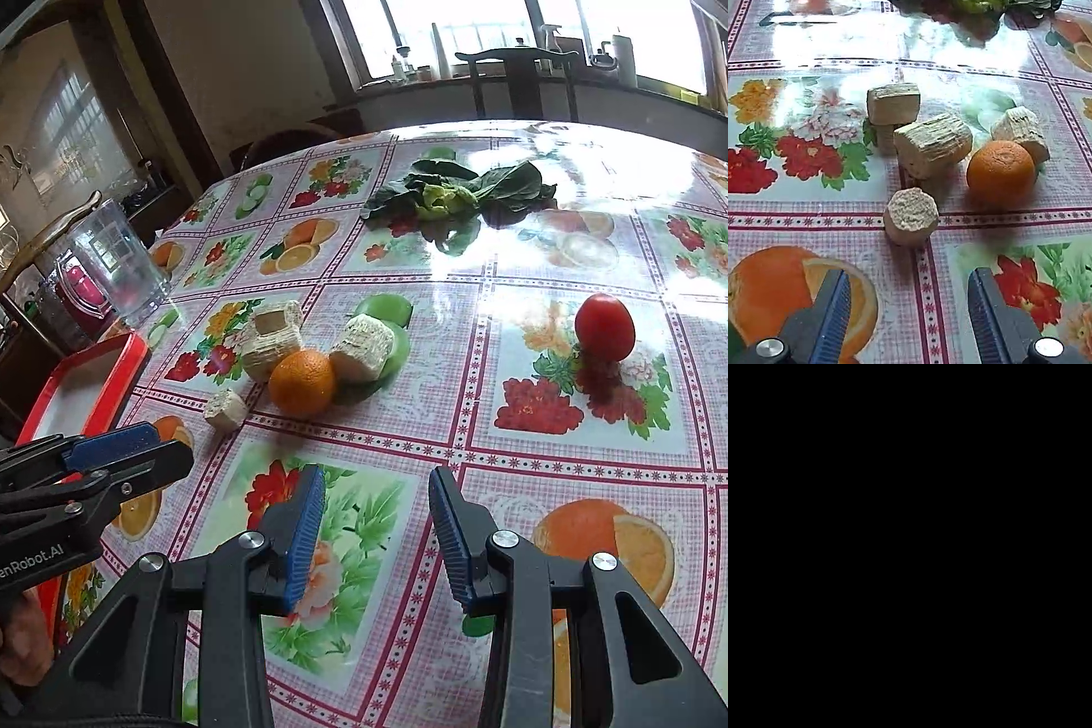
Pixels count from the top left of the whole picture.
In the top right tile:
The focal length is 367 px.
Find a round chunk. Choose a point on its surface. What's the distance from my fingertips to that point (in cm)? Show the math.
Where the fingertips would meet: pixel (907, 279), depth ≈ 13.1 cm
Round chunk: pixel (912, 208), depth ≈ 15.8 cm
Forward = object depth - fingertip depth = 15.8 - 13.1 = 2.7 cm
Right of the fingertips ≈ 0.2 cm
Down from the fingertips ≈ -2.4 cm
Straight-line distance = sqrt(forward^2 + right^2 + down^2) = sqrt(2.7^2 + 0.2^2 + (-2.4)^2) = 3.6 cm
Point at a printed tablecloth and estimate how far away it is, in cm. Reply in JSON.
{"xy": [808, 44], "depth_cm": 24.5}
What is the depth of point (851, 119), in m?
0.209
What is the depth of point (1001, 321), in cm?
8.8
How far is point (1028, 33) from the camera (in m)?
0.302
